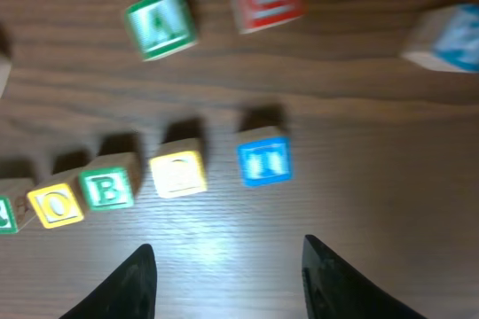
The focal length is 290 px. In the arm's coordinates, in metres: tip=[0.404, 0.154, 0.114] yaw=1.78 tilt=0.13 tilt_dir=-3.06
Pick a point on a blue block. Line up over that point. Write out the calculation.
Blue block: at (263, 154)
Spot straight below the gripper: (218, 155)
Gap right in the image: about 0.029 m
Gap up in the image: about 0.009 m
Image right, in the arm's axes = (cos(yaw), sin(yaw)) = (cos(1.78), sin(1.78)) = (-0.208, 0.978)
Image up, in the arm's axes = (-sin(yaw), cos(yaw)) = (-0.978, -0.208)
Move = gap right * image right + gap up * image up = 0.029 * (-0.208, 0.978) + 0.009 * (-0.978, -0.208) = (-0.015, 0.026) m
Goal = tip + move = (0.404, 0.154) + (-0.015, 0.026) = (0.389, 0.180) m
Length of the move = sqrt((-0.015)^2 + 0.026^2) = 0.030 m
Lined up before the move (within 0.02 m)? 0.030 >= 0.02, so no
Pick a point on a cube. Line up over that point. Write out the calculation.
Cube: at (176, 167)
Spot straight below the gripper: (218, 155)
Gap right in the image: about -0.027 m
Gap up in the image: about 0.001 m
Image right, in the arm's axes = (cos(yaw), sin(yaw)) = (cos(1.78), sin(1.78)) = (-0.208, 0.978)
Image up, in the arm's axes = (-sin(yaw), cos(yaw)) = (-0.978, -0.208)
Move = gap right * image right + gap up * image up = -0.027 * (-0.208, 0.978) + 0.001 * (-0.978, -0.208) = (0.005, -0.027) m
Goal = tip + move = (0.404, 0.154) + (0.005, -0.027) = (0.409, 0.127) m
Length of the move = sqrt(0.005^2 + (-0.027)^2) = 0.027 m
Lined up before the move (within 0.02 m)? 0.027 >= 0.02, so no
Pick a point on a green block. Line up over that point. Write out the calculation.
Green block: at (159, 23)
Spot straight below the gripper: (218, 155)
Gap right in the image: about -0.034 m
Gap up in the image: about 0.086 m
Image right, in the arm's axes = (cos(yaw), sin(yaw)) = (cos(1.78), sin(1.78)) = (-0.208, 0.978)
Image up, in the arm's axes = (-sin(yaw), cos(yaw)) = (-0.978, -0.208)
Move = gap right * image right + gap up * image up = -0.034 * (-0.208, 0.978) + 0.086 * (-0.978, -0.208) = (-0.077, -0.051) m
Goal = tip + move = (0.404, 0.154) + (-0.077, -0.051) = (0.327, 0.103) m
Length of the move = sqrt((-0.077)^2 + (-0.051)^2) = 0.092 m
Lined up before the move (within 0.02 m)? 0.092 >= 0.02, so no
